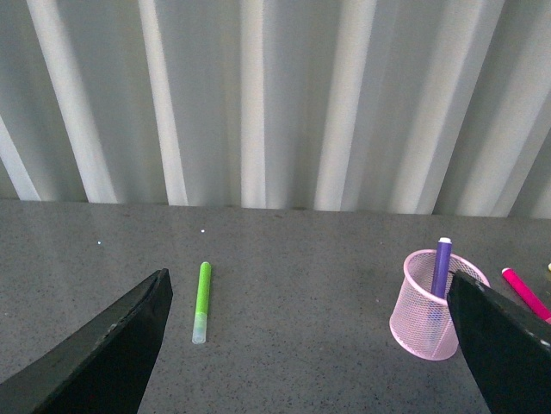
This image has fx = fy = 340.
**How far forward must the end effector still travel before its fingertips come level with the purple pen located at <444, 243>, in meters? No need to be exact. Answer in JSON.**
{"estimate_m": 0.25}

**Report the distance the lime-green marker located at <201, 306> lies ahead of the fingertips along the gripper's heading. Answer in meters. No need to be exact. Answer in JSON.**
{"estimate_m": 0.24}

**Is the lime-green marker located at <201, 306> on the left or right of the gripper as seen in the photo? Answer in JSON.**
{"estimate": "left"}

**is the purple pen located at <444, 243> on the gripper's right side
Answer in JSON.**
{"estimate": true}

